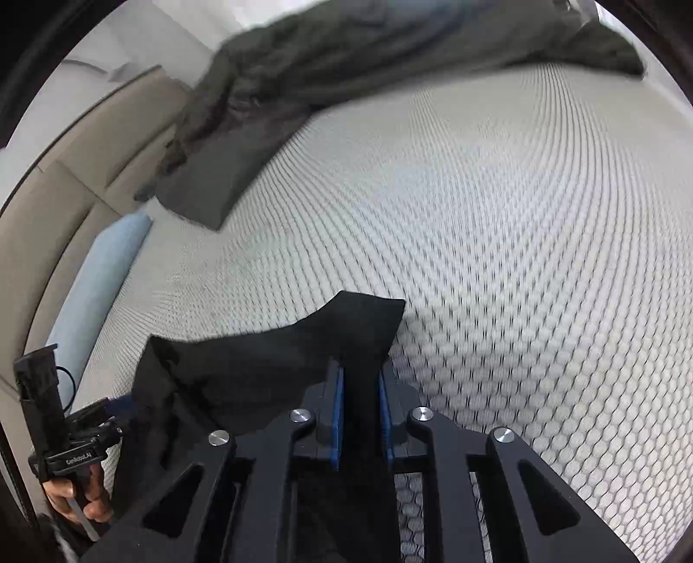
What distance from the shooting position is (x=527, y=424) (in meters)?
0.095

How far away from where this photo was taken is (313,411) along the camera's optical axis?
70 millimetres

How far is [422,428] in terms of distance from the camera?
61 mm

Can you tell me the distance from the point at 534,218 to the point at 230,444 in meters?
0.202

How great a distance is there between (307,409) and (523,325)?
0.117 m

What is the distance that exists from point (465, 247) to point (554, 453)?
0.134 meters

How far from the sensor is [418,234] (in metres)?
0.179

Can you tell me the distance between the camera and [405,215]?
0.193 m

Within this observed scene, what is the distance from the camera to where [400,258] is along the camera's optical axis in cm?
17.4

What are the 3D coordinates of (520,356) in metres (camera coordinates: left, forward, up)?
(-0.085, 0.113, -0.034)

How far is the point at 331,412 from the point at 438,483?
3.7 centimetres

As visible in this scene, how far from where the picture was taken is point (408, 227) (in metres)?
0.185

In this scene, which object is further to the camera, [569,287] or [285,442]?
[569,287]

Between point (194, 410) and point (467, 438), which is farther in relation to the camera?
point (194, 410)

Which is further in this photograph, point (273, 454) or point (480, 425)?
point (480, 425)

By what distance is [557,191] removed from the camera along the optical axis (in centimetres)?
14.8

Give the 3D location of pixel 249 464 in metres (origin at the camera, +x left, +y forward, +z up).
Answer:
(0.025, 0.049, -0.041)

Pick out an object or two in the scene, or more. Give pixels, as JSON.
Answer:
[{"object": "pale blue bolster pillow", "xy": [100, 282]}, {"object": "beige padded headboard", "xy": [52, 208]}]
